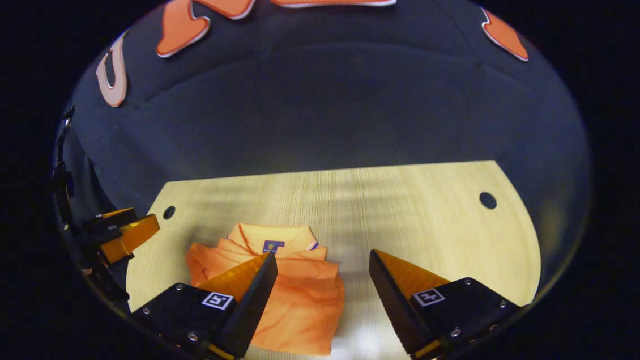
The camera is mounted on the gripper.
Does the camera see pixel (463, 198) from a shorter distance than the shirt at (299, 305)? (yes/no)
No

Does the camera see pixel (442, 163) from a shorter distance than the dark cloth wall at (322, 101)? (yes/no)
No

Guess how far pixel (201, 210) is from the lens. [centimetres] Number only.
38.5

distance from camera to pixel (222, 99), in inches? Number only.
9.9

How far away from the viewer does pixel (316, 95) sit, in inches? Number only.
10.1

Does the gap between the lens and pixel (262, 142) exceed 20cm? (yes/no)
Yes

